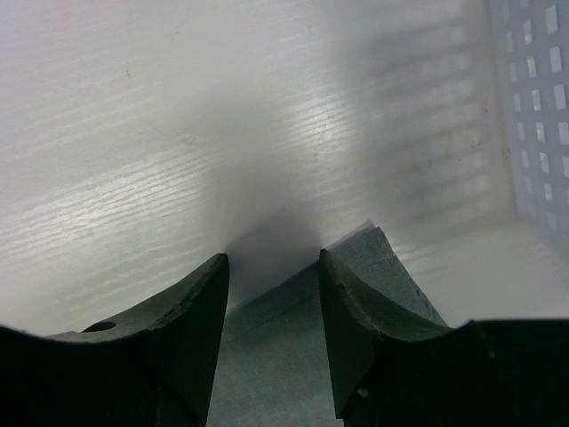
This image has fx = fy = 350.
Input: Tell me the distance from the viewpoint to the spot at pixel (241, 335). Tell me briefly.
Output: Depth: 15.9 centimetres.
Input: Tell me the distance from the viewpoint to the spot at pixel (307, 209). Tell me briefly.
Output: Depth: 15.1 centimetres.
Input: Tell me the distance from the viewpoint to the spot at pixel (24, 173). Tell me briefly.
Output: Depth: 13.9 centimetres.
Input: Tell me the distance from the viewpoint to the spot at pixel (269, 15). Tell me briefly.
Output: Depth: 13.7 centimetres.
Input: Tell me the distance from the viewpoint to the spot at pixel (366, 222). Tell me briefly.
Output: Depth: 15.5 centimetres.
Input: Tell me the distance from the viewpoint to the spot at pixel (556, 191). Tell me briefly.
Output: Depth: 14.8 centimetres.
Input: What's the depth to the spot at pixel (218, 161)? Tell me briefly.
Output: 14.5 centimetres from the camera.
